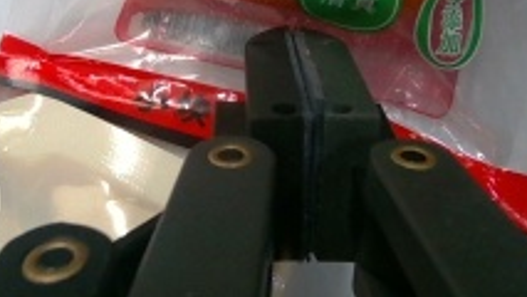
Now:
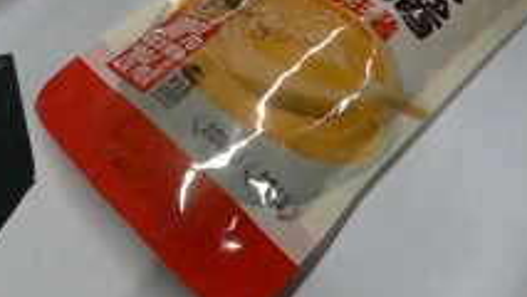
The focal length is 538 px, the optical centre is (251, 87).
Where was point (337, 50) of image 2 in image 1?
out of view
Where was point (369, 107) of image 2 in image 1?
out of view
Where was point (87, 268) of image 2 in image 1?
out of view
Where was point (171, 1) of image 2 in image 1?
out of view
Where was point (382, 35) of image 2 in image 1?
out of view
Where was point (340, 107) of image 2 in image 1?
out of view
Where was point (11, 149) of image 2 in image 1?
on the gripper
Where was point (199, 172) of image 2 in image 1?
out of view
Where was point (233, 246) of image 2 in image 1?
out of view
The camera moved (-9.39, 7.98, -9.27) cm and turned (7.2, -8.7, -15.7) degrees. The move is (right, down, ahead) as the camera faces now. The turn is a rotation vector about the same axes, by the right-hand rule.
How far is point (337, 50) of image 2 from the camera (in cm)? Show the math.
Same point in image 1: out of view, so can't triangulate
Depth ≈ 15.0 cm
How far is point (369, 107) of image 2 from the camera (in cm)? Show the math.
Same point in image 1: out of view, so can't triangulate
Depth ≈ 14.7 cm
